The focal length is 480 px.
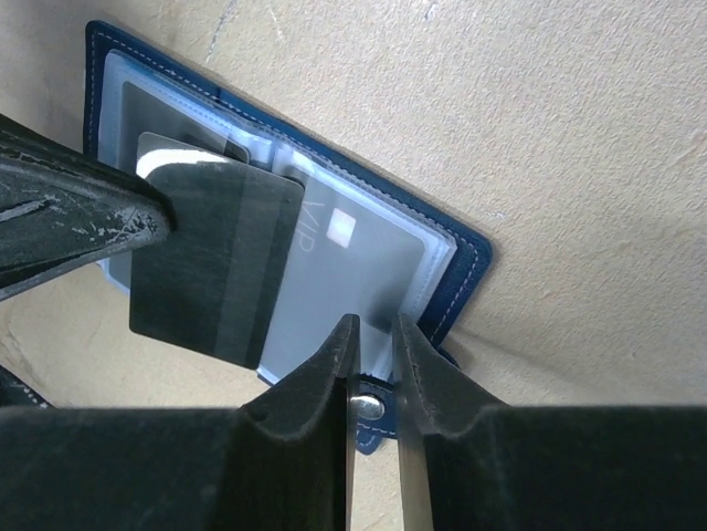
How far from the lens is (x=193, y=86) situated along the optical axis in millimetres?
162

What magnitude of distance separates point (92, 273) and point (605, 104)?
22.8 centimetres

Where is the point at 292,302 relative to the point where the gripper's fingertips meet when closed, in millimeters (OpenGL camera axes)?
(-29, 4, -24)

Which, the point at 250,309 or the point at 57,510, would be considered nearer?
the point at 57,510

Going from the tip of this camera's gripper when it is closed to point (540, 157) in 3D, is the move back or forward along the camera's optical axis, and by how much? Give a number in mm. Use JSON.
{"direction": "back", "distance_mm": 29}

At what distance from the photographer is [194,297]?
0.611ft

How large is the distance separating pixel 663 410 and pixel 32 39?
23.8cm

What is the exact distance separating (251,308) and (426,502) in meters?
0.13

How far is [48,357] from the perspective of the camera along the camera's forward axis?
11.54 inches

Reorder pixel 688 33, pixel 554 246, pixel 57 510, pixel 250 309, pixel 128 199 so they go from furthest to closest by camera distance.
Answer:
pixel 250 309
pixel 128 199
pixel 554 246
pixel 688 33
pixel 57 510

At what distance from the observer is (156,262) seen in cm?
18.3

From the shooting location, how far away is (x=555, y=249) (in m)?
0.13

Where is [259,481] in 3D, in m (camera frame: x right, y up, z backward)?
(-0.009, -0.020, -0.044)

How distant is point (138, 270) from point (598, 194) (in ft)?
0.53

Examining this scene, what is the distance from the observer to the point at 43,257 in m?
0.16

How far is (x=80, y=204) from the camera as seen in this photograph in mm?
152

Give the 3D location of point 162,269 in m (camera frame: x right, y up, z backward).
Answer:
(-0.071, -0.002, -0.184)

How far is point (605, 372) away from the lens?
13.3 cm

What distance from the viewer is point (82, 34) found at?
18.0 cm

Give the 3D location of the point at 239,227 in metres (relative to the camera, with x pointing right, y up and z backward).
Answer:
(-0.039, 0.013, -0.167)

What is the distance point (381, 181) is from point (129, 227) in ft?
0.28

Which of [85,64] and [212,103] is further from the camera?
[85,64]

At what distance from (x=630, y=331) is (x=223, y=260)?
5.23 inches

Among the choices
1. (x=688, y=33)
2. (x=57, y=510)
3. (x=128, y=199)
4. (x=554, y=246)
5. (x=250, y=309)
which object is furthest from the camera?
(x=250, y=309)

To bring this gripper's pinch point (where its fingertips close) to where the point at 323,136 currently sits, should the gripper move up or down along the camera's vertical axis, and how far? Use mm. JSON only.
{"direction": "up", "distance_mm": 57}

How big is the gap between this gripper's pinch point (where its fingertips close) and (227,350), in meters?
0.07

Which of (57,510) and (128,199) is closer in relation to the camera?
(57,510)
